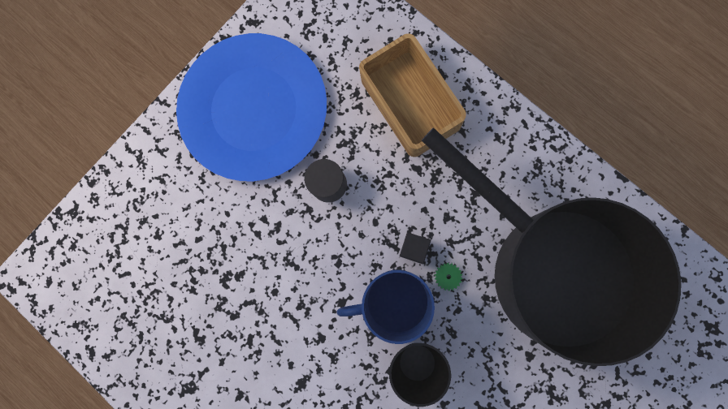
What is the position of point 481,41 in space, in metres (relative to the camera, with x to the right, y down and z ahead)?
(0.351, -0.486, 1.567)

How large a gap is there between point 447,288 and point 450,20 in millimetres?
1086

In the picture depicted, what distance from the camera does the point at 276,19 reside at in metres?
0.812

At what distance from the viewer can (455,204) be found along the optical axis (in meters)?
0.762

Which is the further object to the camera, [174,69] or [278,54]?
[174,69]

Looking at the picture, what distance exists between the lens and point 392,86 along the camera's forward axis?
2.577ft

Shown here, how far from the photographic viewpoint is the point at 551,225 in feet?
2.450

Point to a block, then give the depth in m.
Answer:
[415,247], 0.723 m

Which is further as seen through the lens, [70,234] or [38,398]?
[38,398]

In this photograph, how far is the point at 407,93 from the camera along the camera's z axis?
0.783 metres

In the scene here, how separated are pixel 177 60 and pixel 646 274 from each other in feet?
4.685

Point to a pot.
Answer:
(579, 272)

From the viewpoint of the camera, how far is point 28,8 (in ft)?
5.471

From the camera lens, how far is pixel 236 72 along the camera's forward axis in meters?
0.802

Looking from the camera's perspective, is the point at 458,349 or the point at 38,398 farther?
the point at 38,398

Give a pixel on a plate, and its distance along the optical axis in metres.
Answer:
[251, 107], 0.794 metres

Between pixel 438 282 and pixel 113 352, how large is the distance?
484mm

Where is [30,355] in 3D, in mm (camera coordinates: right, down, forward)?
(-977, 444, 1536)

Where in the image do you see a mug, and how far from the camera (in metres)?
(395, 307), 0.746 metres

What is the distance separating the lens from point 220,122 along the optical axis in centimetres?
79.4

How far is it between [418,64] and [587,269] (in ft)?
1.258
